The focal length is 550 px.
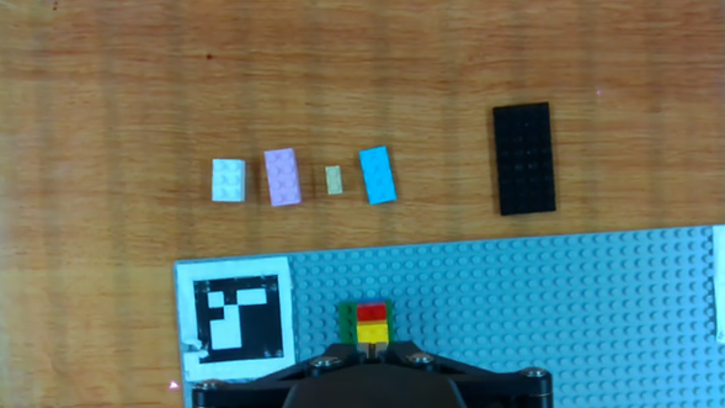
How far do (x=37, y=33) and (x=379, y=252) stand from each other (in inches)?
9.38

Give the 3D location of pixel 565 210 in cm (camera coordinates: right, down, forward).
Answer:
(12.0, 0.4, 32.6)

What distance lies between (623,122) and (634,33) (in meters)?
0.051

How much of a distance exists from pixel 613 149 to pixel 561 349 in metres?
0.121

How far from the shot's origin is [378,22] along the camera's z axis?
0.325m

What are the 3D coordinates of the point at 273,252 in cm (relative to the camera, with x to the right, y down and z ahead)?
(-5.3, 2.9, 33.3)

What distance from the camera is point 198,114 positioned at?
331mm

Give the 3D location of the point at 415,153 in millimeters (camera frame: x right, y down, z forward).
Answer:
(31, -30, 328)

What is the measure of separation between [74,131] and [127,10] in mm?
77

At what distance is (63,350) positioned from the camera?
33.9cm

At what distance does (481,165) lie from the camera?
0.326m

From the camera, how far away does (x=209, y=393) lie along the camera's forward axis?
12.3 centimetres

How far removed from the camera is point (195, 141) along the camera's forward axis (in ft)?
1.088

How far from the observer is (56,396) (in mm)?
340

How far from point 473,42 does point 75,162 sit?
0.244m

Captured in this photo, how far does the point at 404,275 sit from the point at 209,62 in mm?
170

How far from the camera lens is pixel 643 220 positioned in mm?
324

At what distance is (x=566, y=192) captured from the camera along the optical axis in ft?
1.067
